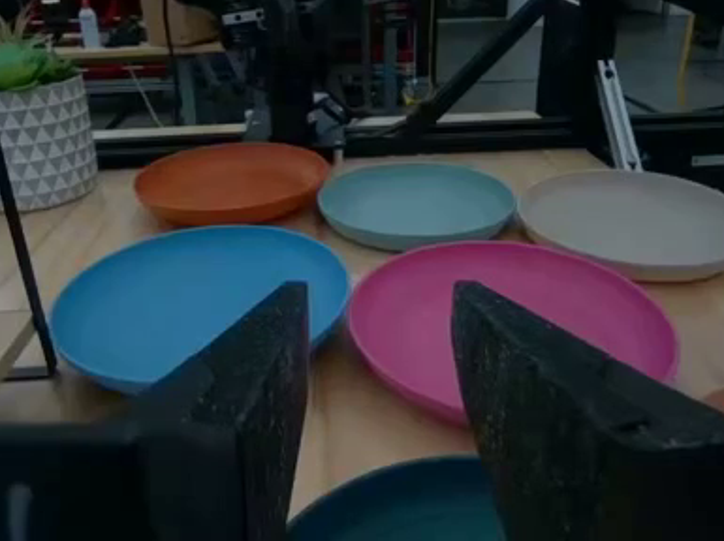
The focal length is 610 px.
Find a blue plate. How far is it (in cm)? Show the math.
Pixel: (149, 305)
Endpoints: (55, 338), (341, 261)
Size in pixels = sqrt((341 - 55)^2 + (338 - 261)^2) = 296 px
Actual size: about 20.1 cm
Distance from the camera = focal length * actual size / size in pixels = 610 * 20.1 / 296 = 41.4 cm
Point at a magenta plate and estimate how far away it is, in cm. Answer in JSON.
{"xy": [570, 290], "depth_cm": 42.9}
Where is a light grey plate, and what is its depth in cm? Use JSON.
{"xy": [645, 222], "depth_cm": 57.0}
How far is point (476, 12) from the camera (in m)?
5.063
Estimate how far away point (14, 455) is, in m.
0.035
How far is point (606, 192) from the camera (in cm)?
64.2
